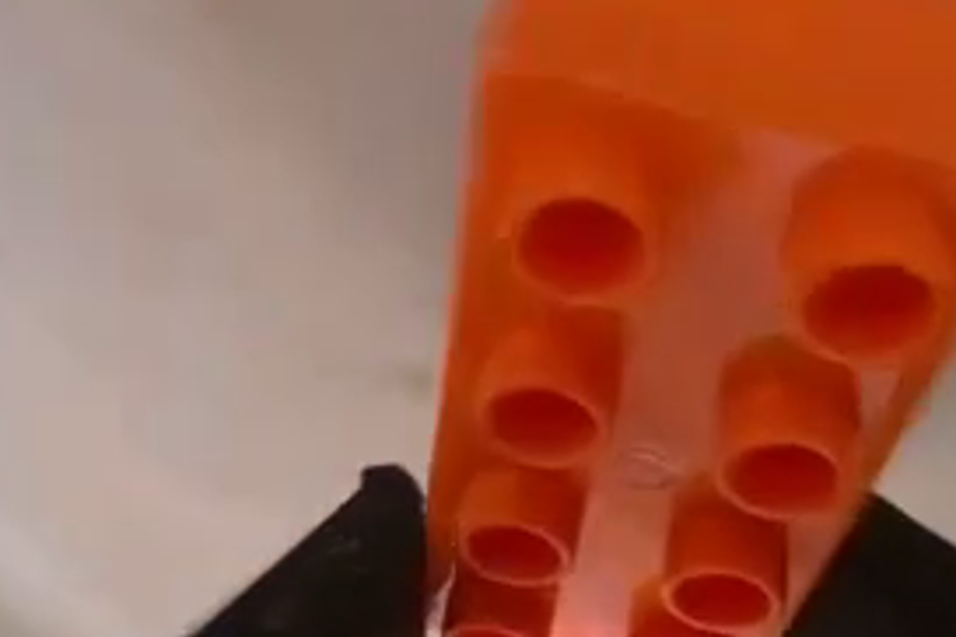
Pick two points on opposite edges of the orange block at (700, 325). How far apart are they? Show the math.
Actual size ≈ 2.9 cm
Opposite edges: (460, 274), (936, 376)
Apparent size = sqrt((936 - 460)^2 + (376 - 274)^2) = 487 px
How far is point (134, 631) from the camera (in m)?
0.219
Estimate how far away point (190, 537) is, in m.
0.186
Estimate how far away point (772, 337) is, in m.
0.069
